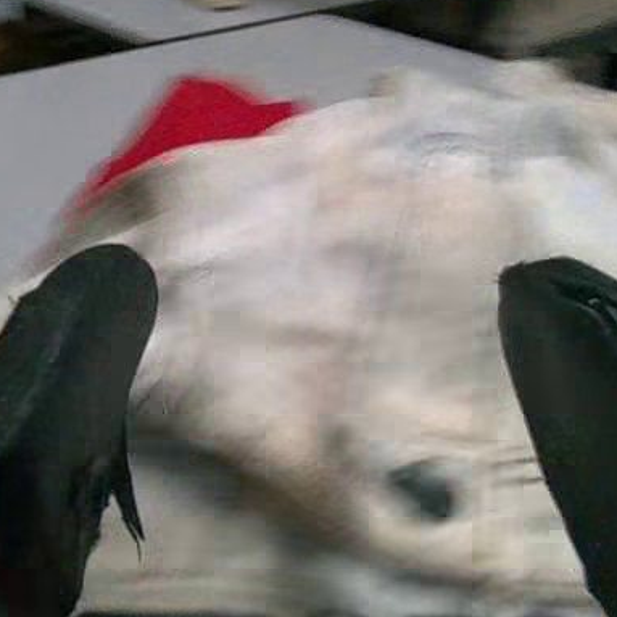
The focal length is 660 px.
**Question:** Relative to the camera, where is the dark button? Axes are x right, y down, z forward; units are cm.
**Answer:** (3.7, 6.0, 15.8)

